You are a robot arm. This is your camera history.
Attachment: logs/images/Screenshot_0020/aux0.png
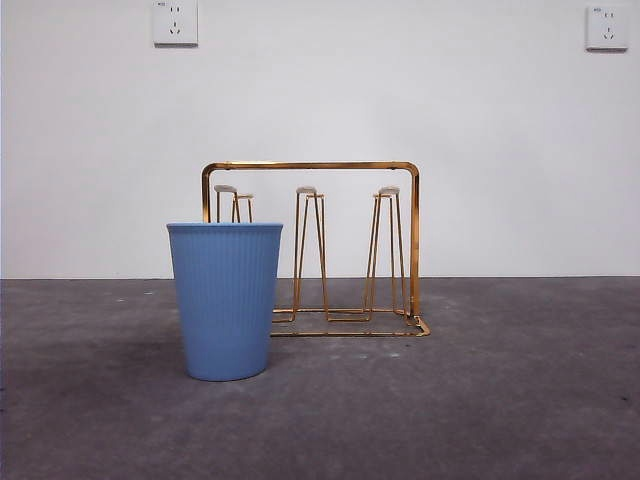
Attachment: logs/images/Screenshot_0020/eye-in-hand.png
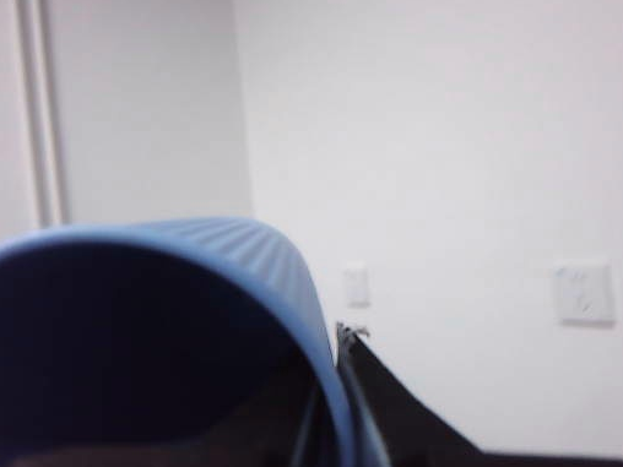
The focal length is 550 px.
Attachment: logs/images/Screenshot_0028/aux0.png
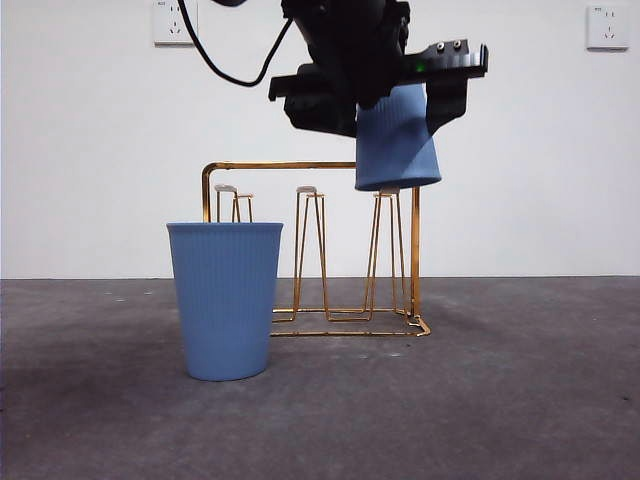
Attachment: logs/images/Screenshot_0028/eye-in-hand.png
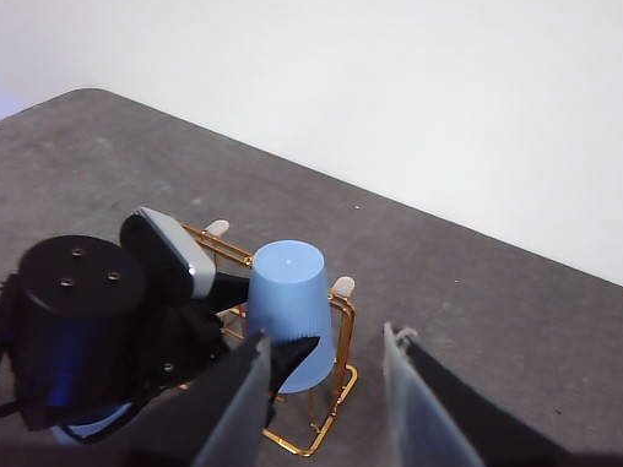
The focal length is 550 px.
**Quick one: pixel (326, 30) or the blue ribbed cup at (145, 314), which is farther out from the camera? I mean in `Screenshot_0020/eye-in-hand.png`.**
pixel (326, 30)

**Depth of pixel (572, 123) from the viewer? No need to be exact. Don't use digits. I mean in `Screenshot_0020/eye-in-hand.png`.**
eight hundred millimetres

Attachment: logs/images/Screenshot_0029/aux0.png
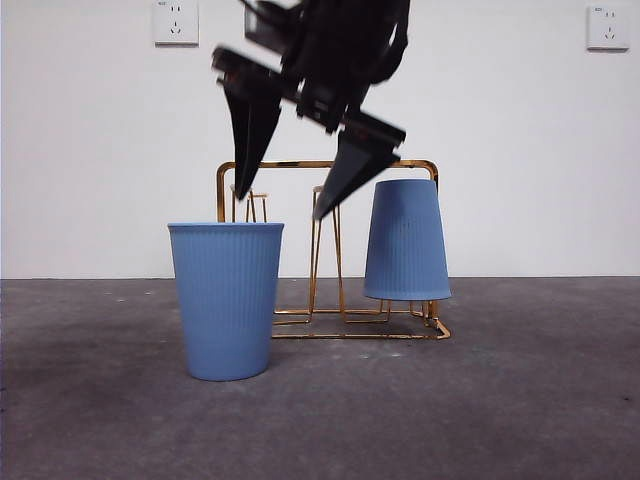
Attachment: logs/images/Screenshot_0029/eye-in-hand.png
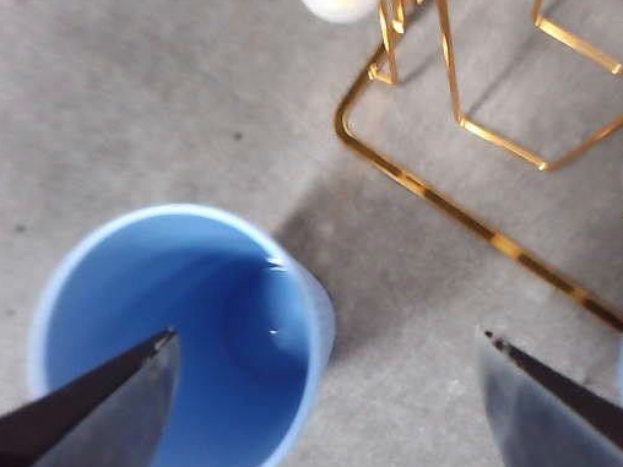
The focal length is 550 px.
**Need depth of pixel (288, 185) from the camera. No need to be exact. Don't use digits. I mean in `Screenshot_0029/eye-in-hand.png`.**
two hundred sixty-two millimetres

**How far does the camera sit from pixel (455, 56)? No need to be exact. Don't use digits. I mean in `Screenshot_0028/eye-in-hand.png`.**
seven hundred sixty-two millimetres

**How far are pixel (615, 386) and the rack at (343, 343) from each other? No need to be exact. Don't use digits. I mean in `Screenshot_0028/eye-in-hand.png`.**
three hundred seventy-five millimetres

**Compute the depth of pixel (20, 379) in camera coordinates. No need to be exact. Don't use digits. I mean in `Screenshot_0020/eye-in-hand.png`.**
one hundred thirty-three millimetres

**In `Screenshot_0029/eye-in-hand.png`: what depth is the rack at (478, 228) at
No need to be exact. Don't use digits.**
two hundred forty-three millimetres

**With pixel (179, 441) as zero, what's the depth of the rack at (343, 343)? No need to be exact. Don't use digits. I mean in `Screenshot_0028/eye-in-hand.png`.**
four hundred seventy millimetres

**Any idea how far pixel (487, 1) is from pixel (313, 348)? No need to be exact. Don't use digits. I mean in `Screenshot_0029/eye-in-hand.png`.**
one hundred eighty-seven millimetres

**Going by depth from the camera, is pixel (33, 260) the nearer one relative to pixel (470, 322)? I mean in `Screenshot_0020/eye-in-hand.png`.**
yep

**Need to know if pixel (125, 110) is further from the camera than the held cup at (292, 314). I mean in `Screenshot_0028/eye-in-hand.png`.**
yep

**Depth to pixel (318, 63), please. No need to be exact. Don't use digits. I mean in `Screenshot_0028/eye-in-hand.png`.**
eight hundred sixty-nine millimetres

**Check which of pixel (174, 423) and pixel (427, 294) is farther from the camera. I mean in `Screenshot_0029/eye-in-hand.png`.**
pixel (427, 294)

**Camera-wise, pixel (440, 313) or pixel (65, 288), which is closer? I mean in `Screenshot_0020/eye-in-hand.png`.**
pixel (65, 288)

